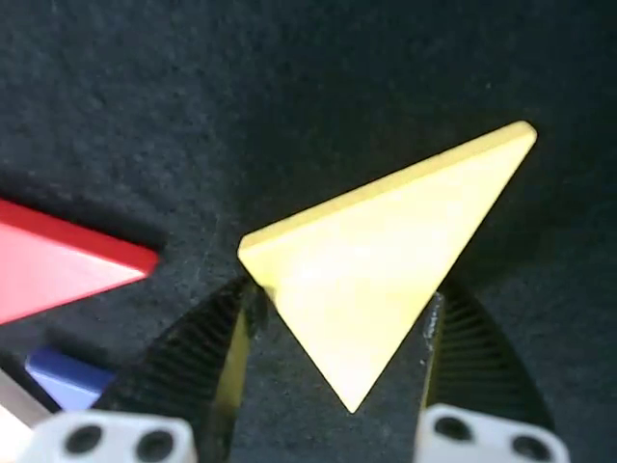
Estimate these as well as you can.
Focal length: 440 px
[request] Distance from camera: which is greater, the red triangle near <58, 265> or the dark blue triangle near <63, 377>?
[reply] dark blue triangle
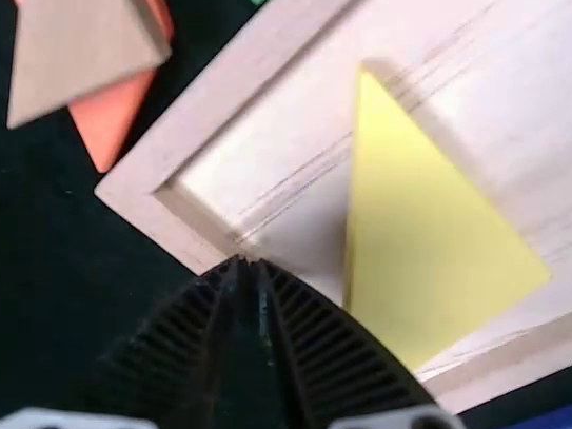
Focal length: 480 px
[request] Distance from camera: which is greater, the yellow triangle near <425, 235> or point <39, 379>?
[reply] point <39, 379>
